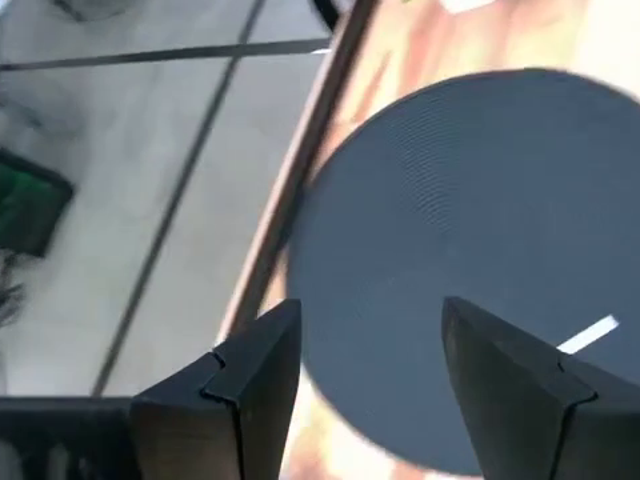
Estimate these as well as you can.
Work out whether pixel (575, 395) or the white stick at (586, 332) is the more distant one. -> The white stick at (586, 332).
Let me check the distance from pixel (506, 218) to pixel (218, 36). -> 230.0 cm.
How far from the camera would you say pixel (428, 294) is? -> 39.4 cm.
Is pixel (375, 452) in excess of 20 cm from the lens? -> Yes.
Pixel (128, 331) and pixel (218, 36): which is further from the camera? -> Pixel (218, 36).
